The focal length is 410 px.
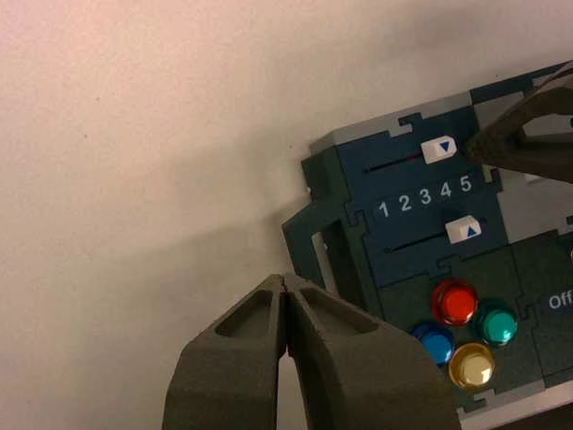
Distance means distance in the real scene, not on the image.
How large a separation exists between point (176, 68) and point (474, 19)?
26.8cm

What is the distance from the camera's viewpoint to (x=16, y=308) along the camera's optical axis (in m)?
0.32

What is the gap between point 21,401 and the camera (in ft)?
1.07

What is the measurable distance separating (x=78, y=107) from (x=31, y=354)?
21.4 centimetres

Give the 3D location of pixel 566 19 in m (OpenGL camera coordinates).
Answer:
(0.254, 0.179, -0.387)

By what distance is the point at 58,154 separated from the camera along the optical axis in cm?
32.4

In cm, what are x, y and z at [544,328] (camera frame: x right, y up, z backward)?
(18.2, -8.1, -29.8)

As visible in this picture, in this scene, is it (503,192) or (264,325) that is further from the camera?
(503,192)

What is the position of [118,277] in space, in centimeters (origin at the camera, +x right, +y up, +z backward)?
(-14.4, -5.3, -33.5)

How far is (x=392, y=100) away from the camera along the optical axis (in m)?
0.36

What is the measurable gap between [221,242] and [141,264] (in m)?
0.07

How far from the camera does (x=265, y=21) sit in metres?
0.35

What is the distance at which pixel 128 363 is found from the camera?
33.9cm

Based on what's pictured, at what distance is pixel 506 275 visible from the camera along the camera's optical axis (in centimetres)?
29.2

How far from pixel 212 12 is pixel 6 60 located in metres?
0.17

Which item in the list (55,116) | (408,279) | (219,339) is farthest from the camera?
(55,116)

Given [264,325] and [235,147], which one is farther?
[235,147]

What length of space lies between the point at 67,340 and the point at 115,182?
0.14 metres

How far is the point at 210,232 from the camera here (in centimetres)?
34.6

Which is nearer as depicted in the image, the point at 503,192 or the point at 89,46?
the point at 503,192

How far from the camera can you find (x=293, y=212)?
35.6 cm

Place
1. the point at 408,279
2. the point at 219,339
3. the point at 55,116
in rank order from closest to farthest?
the point at 219,339, the point at 408,279, the point at 55,116

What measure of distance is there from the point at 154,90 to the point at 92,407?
0.28 meters
